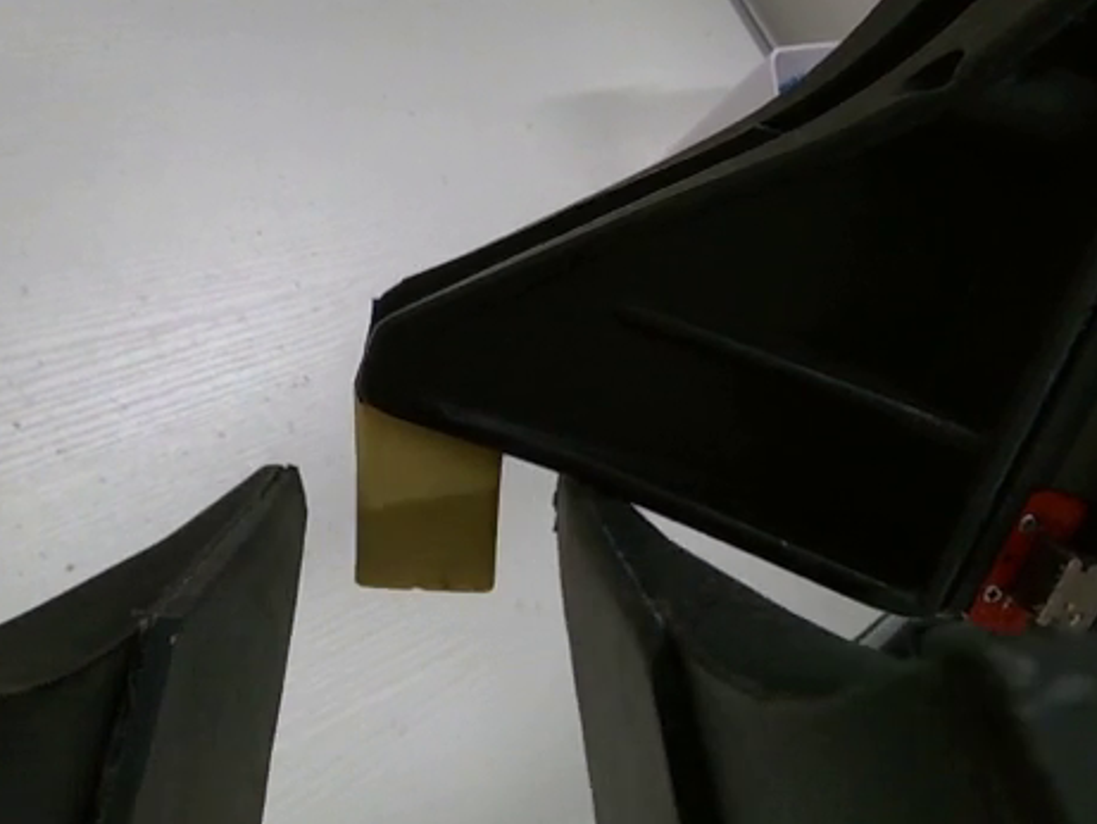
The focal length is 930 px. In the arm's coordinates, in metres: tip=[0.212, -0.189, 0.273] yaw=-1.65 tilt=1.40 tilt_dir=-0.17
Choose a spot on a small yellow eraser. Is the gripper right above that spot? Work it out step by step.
Small yellow eraser: pixel (429, 487)
Going straight down, the gripper lands at: (429, 484)
Offset right in the picture ≈ -0.007 m
Offset up in the picture ≈ -0.007 m
Picture right, in the arm's axes = (cos(yaw), sin(yaw)) = (cos(-1.65), sin(-1.65)) = (-0.079, -0.997)
Picture up, in the arm's axes = (-sin(yaw), cos(yaw)) = (0.997, -0.079)
Move = offset right × picture right + offset up × picture up = -0.007 × (-0.079, -0.997) + (-0.007) × (0.997, -0.079) = (-0.006, 0.008) m
Goal = tip + move = (0.212, -0.189) + (-0.006, 0.008) = (0.206, -0.181) m
Length of the move = √((-0.006)² + 0.008²) = 0.010 m
Lined up (within 0.02 m)? 0.010 < 0.02, so yes
